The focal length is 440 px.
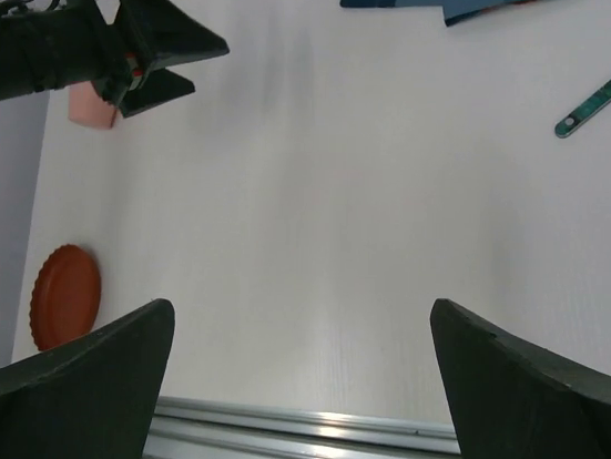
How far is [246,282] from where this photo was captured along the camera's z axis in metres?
0.48

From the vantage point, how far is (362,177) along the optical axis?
0.43m

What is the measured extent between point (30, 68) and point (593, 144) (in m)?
0.43

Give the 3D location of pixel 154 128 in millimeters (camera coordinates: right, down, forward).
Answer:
(-223, -150, 648)

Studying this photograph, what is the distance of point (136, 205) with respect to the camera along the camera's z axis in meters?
0.63

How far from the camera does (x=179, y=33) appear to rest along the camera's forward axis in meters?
0.37

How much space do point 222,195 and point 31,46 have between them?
250mm

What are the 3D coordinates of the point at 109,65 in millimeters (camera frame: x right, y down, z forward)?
(-160, -134, 359)

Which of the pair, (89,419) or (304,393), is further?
(304,393)

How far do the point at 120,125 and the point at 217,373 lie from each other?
17.45 inches

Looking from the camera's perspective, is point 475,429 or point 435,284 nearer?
point 475,429

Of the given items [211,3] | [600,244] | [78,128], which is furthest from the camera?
[78,128]

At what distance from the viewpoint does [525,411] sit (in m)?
0.08

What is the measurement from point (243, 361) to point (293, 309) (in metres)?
0.08

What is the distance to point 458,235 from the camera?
1.211ft

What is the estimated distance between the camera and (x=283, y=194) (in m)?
0.48

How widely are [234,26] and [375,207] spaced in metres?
0.35

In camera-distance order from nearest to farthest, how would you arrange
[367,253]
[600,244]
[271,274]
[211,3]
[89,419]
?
1. [89,419]
2. [600,244]
3. [367,253]
4. [271,274]
5. [211,3]

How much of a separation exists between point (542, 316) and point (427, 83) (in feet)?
0.77

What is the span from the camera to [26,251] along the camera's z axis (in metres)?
0.86

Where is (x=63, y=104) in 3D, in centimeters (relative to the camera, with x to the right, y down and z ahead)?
(-45.9, -23.7, 83.3)

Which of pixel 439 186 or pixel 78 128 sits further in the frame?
pixel 78 128

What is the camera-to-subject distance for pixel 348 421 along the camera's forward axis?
390 mm
